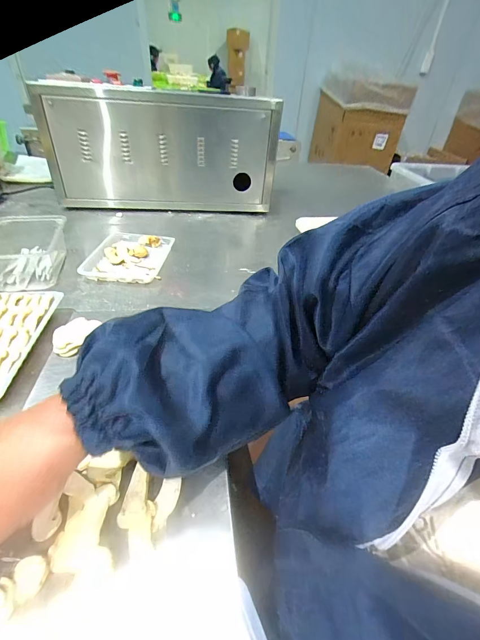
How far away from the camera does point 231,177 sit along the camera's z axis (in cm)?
82.1

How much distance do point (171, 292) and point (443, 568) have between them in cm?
47.2

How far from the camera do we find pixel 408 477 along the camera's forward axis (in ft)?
0.55

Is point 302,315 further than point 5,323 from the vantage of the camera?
No

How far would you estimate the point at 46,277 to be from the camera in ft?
1.72

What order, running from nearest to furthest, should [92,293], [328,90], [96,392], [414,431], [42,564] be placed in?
[414,431] → [96,392] → [42,564] → [92,293] → [328,90]

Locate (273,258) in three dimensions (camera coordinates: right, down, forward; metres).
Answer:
(0.073, -0.135, 0.691)

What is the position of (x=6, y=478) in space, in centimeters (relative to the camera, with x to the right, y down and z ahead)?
(-13.0, 8.9, 17.6)

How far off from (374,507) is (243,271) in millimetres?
488

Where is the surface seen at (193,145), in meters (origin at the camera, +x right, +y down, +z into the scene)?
(-0.110, -0.416, 0.752)

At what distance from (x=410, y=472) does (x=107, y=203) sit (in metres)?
0.84

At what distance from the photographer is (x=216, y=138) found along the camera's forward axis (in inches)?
29.29

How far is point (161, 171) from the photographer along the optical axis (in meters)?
0.78

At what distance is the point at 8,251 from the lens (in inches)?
24.49

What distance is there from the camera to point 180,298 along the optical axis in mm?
535

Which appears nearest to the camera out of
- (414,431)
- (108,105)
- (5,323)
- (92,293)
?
(414,431)

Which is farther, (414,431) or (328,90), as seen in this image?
(328,90)

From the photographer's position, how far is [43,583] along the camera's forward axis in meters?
0.22

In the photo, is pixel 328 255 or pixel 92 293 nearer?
pixel 328 255

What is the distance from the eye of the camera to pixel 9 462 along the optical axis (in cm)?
17.7

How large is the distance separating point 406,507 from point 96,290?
0.51 metres

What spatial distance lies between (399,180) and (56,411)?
4.940 feet

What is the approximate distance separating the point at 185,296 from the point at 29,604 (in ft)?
1.33
